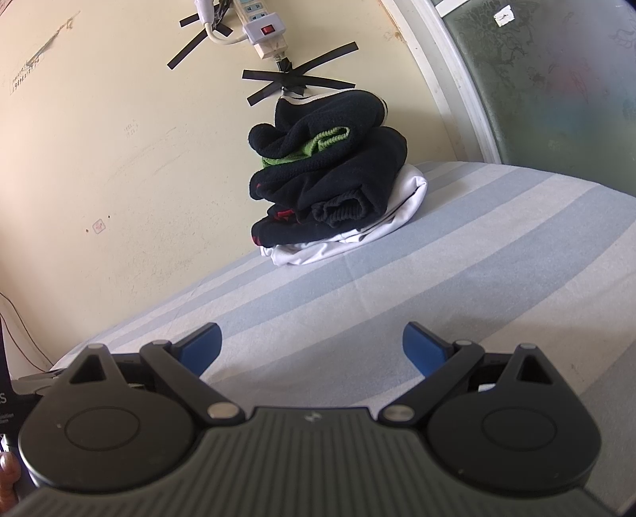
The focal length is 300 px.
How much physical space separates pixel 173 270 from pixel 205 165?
203 millimetres

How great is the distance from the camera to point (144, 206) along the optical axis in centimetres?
46.5

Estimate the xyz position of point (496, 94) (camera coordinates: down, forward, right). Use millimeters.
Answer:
(-319, 416, 336)

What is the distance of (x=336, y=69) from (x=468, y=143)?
26.7cm

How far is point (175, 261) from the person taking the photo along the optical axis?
0.51 meters

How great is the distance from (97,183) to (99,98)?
0.17m

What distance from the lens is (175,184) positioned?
45.6 centimetres

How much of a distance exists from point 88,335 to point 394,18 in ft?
3.04

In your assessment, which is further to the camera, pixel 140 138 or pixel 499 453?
pixel 140 138

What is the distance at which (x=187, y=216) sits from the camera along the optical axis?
47.7 centimetres

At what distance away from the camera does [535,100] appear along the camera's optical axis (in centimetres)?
37.6

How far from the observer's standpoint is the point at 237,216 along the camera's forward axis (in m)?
0.48

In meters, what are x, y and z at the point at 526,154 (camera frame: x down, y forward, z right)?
(-0.214, 0.446, 0.406)

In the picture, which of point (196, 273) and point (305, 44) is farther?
point (196, 273)

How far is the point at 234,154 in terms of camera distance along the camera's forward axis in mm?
445

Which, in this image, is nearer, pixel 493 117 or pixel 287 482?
pixel 287 482

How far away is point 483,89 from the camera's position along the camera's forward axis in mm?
419

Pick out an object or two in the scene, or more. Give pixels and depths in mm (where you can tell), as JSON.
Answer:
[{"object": "white garment", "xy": [402, 210]}, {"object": "white power strip", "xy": [262, 29], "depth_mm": 364}]
